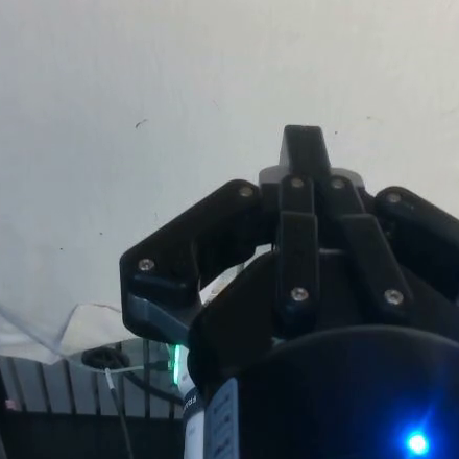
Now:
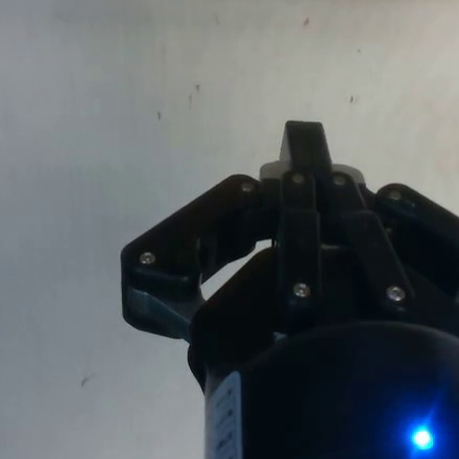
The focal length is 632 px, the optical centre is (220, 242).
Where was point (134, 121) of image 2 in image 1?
out of view
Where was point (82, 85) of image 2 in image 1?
out of view
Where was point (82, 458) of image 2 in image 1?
[134, 197]
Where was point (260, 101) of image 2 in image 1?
out of view
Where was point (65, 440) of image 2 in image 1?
[120, 180]
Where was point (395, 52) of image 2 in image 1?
out of view
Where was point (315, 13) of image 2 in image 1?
out of view
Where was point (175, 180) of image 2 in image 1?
out of view
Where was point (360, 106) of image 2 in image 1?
out of view
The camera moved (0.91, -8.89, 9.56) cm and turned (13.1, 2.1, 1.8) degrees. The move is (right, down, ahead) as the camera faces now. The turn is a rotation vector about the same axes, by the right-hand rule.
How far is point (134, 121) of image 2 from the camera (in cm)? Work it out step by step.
Same point in image 1: out of view, so can't triangulate
Estimated depth ~ 42.5 cm
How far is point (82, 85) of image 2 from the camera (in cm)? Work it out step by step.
Same point in image 1: out of view, so can't triangulate
Estimated depth ~ 41.1 cm
